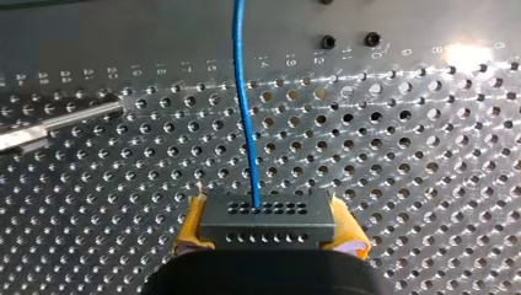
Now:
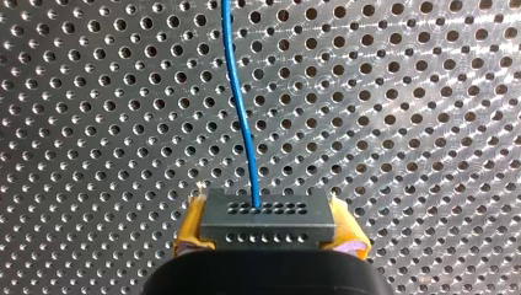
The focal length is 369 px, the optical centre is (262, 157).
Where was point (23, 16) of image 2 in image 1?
out of view
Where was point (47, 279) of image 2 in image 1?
out of view
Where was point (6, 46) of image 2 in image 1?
out of view
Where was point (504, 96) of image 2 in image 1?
out of view
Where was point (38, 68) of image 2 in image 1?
out of view
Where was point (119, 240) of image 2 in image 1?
out of view
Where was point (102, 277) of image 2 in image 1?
out of view
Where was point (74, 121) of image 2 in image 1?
out of view
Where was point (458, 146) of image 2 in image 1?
out of view
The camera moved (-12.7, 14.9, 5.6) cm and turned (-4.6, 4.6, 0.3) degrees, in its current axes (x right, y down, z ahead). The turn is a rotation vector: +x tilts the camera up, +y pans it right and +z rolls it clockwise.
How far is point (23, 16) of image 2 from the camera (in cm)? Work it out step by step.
In image 1: out of view, so can't triangulate
Estimated depth ≈ 27.7 cm
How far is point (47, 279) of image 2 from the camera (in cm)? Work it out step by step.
In image 1: out of view, so can't triangulate
Estimated depth ≈ 36.2 cm
